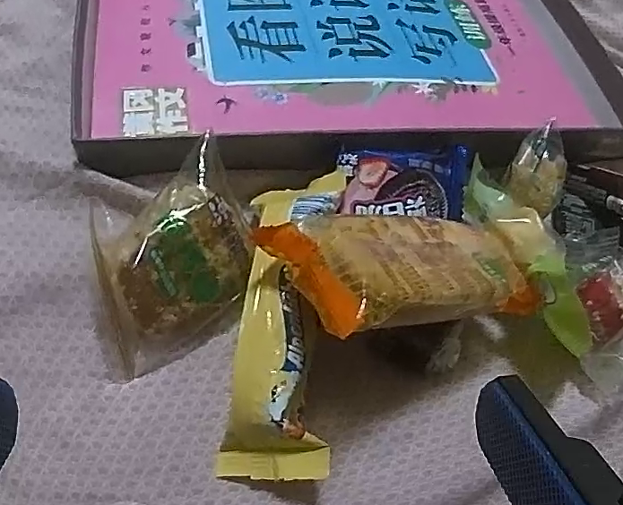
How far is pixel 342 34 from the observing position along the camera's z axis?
0.295 meters

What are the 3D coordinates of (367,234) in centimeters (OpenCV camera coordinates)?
(1.7, -0.5, 16.7)

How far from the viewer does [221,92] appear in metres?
0.258

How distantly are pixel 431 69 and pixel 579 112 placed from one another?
100 millimetres

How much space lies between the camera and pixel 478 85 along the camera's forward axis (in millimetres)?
297

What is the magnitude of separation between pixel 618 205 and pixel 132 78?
0.789 feet

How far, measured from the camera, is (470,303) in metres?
0.178

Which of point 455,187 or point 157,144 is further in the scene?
point 455,187

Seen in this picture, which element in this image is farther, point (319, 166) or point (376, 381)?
point (319, 166)

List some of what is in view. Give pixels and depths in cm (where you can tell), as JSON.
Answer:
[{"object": "orange-ended cracker pack", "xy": [407, 276], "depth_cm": 16.3}, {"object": "long yellow bar", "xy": [269, 370], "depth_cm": 17.0}, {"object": "shallow dark tray", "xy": [354, 26], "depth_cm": 30.0}, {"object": "clear green-label pack", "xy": [167, 261]}]

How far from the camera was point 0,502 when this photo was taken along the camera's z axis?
0.502 ft

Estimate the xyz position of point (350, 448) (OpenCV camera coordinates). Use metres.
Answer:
(0.015, 0.070, 0.189)

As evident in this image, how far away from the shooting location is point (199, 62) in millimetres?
265

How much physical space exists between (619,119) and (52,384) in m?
0.327

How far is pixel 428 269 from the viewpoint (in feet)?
0.565

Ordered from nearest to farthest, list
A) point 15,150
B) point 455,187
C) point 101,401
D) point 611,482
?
point 611,482, point 101,401, point 15,150, point 455,187

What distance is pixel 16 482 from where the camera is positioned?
6.21 inches

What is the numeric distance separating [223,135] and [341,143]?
4.8 centimetres
